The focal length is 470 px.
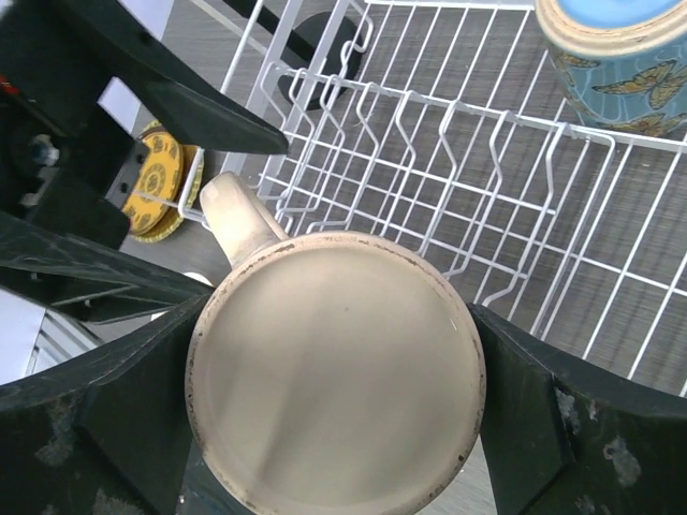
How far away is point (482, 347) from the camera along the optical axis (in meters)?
0.121

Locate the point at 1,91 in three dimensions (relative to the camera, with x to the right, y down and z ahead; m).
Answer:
(-0.142, -0.069, 0.192)

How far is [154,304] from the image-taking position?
0.702 feet

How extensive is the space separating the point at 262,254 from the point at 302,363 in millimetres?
29

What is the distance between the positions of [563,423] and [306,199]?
43.2cm

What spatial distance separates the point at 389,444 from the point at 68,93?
0.673ft

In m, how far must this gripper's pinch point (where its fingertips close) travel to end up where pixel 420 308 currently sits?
0.041

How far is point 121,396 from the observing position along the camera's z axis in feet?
0.287

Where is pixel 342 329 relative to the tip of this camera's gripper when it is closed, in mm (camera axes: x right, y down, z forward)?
(2, 1, -34)

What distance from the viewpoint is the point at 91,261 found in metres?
0.185

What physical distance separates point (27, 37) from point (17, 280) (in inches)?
4.00

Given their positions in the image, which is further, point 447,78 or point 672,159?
point 447,78

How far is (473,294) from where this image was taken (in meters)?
0.381

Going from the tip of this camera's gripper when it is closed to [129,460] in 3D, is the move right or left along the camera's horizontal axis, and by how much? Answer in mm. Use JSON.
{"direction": "left", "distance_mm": 40}

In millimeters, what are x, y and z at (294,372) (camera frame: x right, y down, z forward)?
(-12, 29, 116)

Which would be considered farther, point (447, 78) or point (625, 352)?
point (447, 78)

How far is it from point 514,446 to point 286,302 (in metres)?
0.062

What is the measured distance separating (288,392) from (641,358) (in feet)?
0.964

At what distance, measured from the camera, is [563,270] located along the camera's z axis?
34.3 cm

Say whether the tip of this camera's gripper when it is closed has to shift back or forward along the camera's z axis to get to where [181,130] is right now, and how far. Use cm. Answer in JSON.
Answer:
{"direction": "forward", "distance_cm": 9.9}

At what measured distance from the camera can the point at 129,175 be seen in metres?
0.254

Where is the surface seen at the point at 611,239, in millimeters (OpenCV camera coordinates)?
(194, -13, 332)

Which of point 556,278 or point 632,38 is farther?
point 556,278

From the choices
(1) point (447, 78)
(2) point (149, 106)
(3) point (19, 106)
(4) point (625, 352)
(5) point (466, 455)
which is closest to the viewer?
(5) point (466, 455)

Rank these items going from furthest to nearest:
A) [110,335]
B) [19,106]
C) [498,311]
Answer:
[110,335], [498,311], [19,106]

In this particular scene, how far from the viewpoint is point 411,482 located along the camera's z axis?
0.115 m

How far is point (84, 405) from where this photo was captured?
0.247 ft
